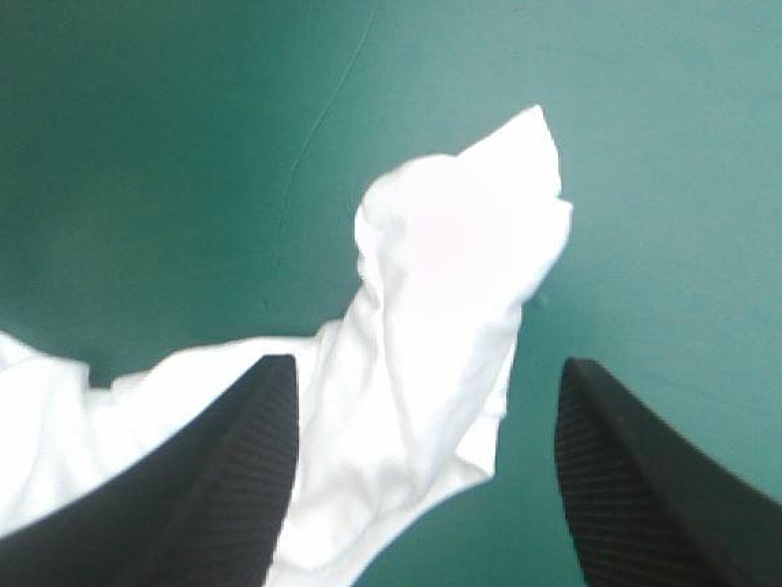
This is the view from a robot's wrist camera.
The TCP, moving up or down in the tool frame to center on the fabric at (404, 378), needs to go 41 mm down.
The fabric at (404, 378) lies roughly 82 mm from the fingertips.
